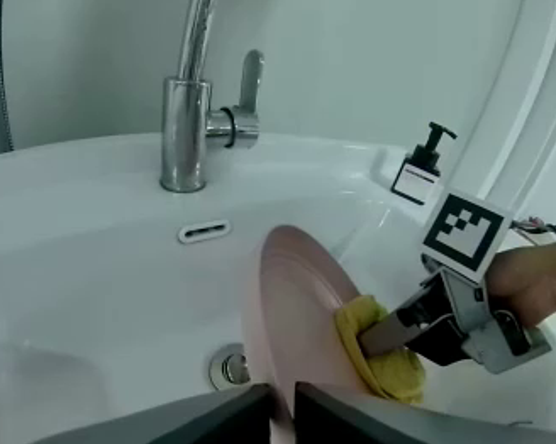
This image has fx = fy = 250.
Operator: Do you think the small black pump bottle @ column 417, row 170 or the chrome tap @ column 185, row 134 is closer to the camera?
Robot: the chrome tap
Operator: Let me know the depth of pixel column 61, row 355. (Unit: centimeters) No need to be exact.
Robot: It's roughly 18 cm from the lens.
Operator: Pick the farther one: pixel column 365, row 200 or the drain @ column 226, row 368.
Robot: Pixel column 365, row 200 is further away.
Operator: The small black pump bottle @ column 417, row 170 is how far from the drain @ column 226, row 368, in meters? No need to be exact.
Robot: approx 0.42 m
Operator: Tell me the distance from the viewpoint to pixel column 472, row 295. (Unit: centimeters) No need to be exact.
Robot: Approximately 17 cm.
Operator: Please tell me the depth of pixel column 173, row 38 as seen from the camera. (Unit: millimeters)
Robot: The depth is 345 mm.
